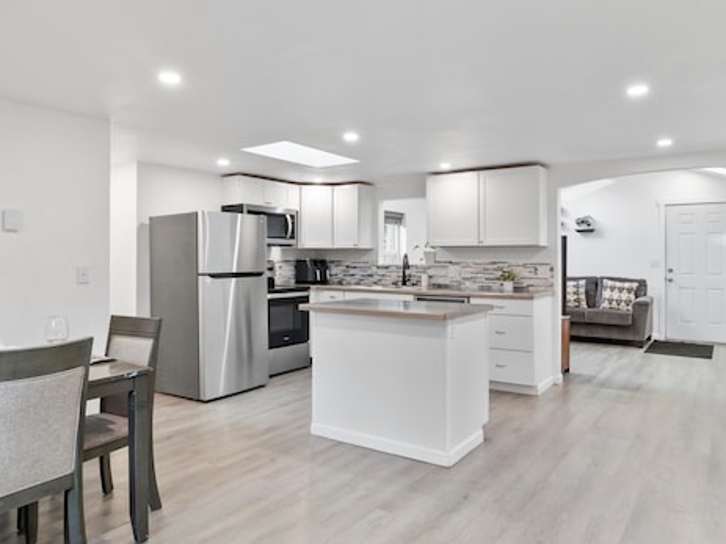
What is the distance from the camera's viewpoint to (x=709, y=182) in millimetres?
7262

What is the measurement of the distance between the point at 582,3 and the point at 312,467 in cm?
280

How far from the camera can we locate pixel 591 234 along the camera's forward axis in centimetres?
829

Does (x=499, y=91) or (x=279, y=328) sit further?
(x=279, y=328)

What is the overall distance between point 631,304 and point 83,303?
6744mm

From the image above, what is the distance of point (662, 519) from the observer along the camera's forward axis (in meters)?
2.51

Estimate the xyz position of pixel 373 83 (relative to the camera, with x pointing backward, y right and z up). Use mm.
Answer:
(-2929, 66, 1070)

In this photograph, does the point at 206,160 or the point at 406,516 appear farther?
the point at 206,160

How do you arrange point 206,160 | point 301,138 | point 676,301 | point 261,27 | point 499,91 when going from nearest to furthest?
point 261,27 < point 499,91 < point 301,138 < point 206,160 < point 676,301

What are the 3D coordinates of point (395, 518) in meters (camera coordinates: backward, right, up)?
(-2.58, 0.17, -1.20)

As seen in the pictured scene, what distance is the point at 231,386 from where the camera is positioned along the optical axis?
194 inches

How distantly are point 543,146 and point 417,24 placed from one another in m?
2.65

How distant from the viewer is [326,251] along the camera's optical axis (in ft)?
23.0

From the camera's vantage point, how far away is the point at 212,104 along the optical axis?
11.0 feet

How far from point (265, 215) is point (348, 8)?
12.8 ft

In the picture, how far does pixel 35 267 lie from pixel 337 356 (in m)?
2.05

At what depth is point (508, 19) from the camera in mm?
2111

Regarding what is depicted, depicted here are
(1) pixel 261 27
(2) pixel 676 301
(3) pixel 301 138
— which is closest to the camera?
(1) pixel 261 27

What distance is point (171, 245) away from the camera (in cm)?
496

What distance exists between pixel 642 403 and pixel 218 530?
12.1 ft

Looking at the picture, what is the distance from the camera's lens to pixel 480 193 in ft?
17.9

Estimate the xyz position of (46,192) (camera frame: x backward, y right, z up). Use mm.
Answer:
(-3483, -2070, 528)
